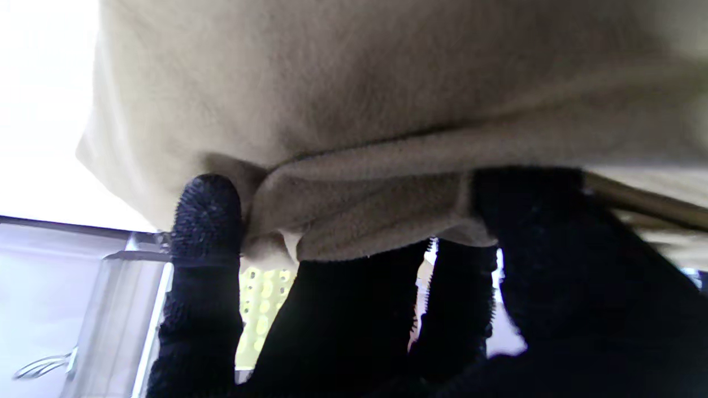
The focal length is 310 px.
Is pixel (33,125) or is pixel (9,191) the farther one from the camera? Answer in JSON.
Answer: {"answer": "pixel (9,191)"}
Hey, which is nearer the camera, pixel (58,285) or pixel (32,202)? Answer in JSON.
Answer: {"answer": "pixel (32,202)"}
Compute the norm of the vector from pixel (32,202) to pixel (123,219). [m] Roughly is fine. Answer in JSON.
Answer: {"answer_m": 0.10}
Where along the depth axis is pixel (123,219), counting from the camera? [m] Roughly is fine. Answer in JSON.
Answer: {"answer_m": 0.43}
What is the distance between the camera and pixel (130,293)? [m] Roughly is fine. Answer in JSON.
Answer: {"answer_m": 0.48}
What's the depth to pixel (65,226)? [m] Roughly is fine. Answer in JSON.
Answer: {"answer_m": 0.45}
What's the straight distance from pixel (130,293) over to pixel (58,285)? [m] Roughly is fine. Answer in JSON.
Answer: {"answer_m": 0.09}
